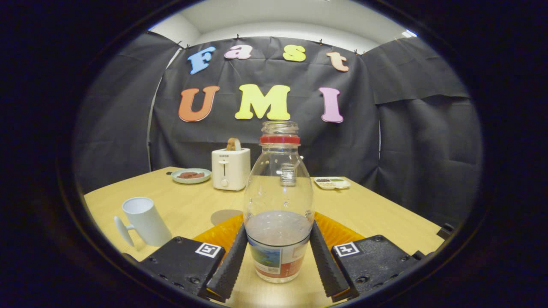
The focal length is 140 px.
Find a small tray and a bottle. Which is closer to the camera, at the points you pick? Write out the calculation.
Small tray: pixel (328, 182), depth ≈ 59.7 cm
Bottle: pixel (278, 210), depth ≈ 9.6 cm
Compare the depths: 9.6 < 59.7
Closer to the camera: bottle
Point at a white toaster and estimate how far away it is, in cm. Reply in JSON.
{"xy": [231, 161], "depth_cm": 48.1}
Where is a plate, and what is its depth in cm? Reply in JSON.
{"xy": [187, 181], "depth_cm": 49.7}
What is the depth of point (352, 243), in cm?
6.8
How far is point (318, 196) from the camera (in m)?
0.474
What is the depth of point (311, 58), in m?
0.824
